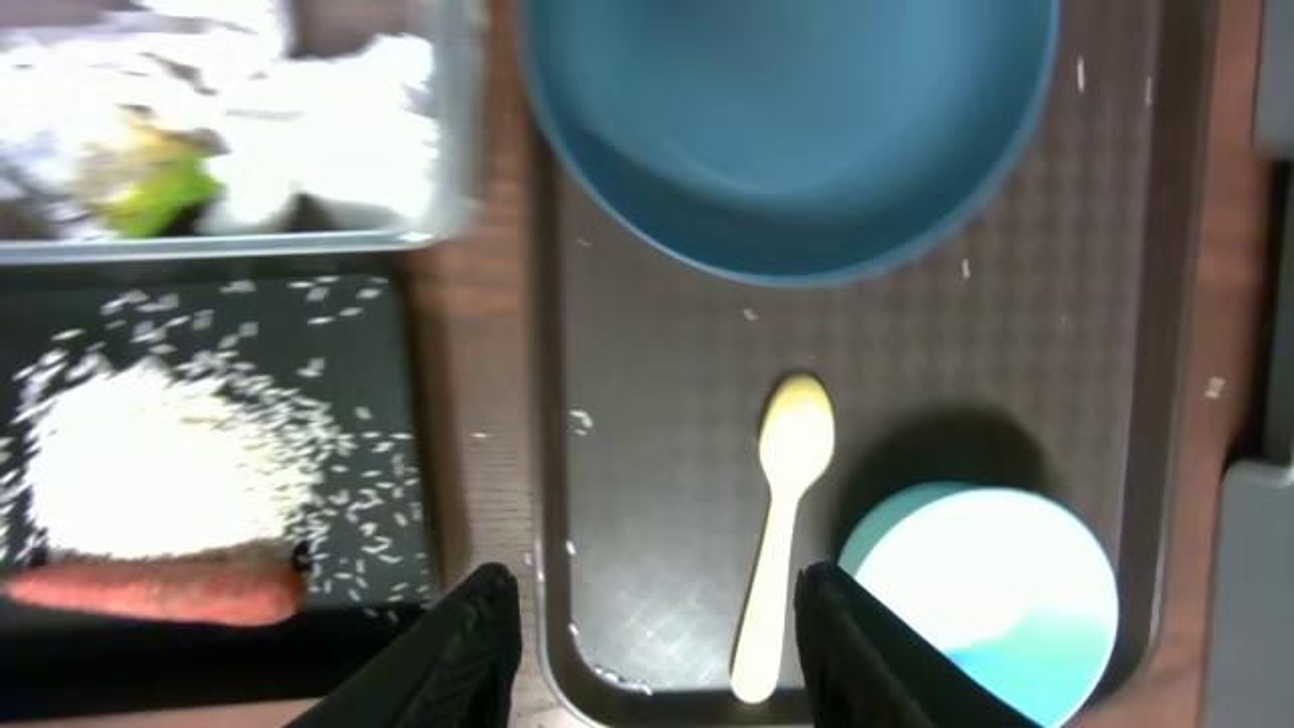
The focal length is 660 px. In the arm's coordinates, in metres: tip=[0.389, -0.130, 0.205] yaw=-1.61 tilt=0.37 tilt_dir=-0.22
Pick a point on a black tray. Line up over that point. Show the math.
Black tray: pixel (995, 356)
Where the gripper would land: (618, 396)
Gap right in the image ~ 0.177 m
Gap up in the image ~ 0.019 m
Image right, in the arm's axes = (cos(yaw), sin(yaw)) = (cos(-1.61), sin(-1.61)) = (-0.039, -0.999)
Image up, in the arm's axes = (-sin(yaw), cos(yaw)) = (0.999, -0.039)
Move = gap right * image right + gap up * image up = 0.177 * (-0.039, -0.999) + 0.019 * (0.999, -0.039) = (0.012, -0.178) m
Goal = tip + move = (0.389, -0.130) + (0.012, -0.178) = (0.401, -0.308) m
Distance to move = sqrt(0.012**2 + (-0.178)**2) = 0.178 m
Lined up already (within 0.02 m)? 0.178 >= 0.02, so no
